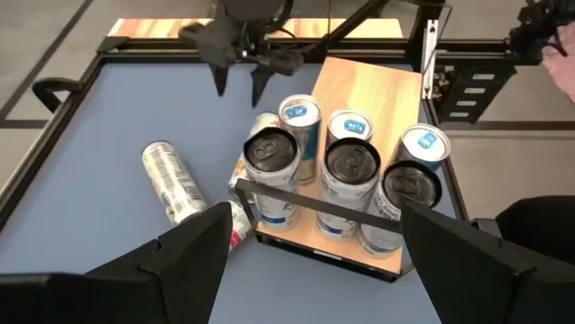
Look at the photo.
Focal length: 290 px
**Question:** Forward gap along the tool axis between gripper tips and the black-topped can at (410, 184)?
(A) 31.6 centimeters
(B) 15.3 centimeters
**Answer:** (B) 15.3 centimeters

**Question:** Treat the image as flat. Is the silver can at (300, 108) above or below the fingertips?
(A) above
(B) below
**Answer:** (A) above

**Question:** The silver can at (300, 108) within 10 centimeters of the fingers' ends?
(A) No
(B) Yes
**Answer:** (A) No

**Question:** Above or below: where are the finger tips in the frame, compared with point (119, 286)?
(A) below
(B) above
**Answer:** (B) above

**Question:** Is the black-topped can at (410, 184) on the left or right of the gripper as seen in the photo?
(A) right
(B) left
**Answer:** (A) right

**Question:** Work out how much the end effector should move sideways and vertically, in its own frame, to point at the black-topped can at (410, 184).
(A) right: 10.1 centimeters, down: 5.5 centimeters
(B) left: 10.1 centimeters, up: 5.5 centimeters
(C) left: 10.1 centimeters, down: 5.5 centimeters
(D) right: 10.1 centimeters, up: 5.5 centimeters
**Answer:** (A) right: 10.1 centimeters, down: 5.5 centimeters

